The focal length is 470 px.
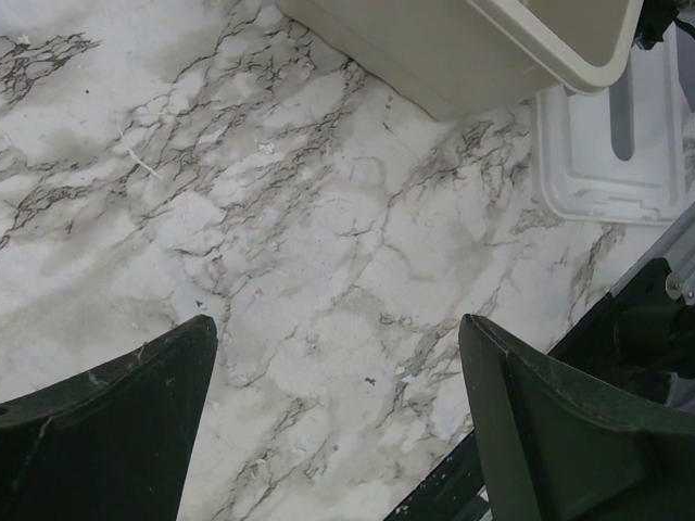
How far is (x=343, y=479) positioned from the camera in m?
0.335

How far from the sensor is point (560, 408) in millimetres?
77

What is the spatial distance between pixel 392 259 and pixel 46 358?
23.2 centimetres

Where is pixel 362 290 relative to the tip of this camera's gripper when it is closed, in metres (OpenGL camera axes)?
(0.013, -0.002, -0.202)

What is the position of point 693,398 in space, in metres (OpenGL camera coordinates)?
(0.387, -0.155, -0.506)

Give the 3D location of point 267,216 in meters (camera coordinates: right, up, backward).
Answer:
(-0.054, 0.030, -0.325)

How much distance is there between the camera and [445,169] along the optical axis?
1.280 feet

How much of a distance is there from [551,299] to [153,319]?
339mm

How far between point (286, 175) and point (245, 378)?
0.141m

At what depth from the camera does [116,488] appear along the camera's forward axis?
8.7 cm

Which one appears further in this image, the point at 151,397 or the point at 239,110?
the point at 239,110

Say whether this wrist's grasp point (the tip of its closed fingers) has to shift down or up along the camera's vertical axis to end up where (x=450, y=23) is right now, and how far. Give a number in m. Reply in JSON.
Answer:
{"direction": "up", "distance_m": 0.155}

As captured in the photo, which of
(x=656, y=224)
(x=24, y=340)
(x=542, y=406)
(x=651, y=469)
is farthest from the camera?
(x=656, y=224)

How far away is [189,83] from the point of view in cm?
30.9

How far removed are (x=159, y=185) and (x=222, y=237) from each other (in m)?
0.050

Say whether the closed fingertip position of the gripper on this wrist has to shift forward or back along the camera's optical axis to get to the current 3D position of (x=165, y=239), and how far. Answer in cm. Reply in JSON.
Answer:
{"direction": "forward", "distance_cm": 14.8}

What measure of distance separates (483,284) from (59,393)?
1.166ft

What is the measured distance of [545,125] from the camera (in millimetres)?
442

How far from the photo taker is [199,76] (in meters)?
0.312

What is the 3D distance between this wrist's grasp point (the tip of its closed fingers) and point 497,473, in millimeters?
62

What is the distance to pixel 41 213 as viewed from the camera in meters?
0.270

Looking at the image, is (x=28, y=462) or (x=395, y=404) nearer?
(x=28, y=462)

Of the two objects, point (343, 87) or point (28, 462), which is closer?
point (28, 462)

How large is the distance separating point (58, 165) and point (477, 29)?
25.1cm

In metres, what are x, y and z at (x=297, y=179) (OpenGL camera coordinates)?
(-0.035, 0.057, -0.335)

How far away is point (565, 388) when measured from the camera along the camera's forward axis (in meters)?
0.085

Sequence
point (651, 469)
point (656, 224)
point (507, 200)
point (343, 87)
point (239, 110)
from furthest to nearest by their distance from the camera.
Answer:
point (656, 224)
point (507, 200)
point (343, 87)
point (239, 110)
point (651, 469)
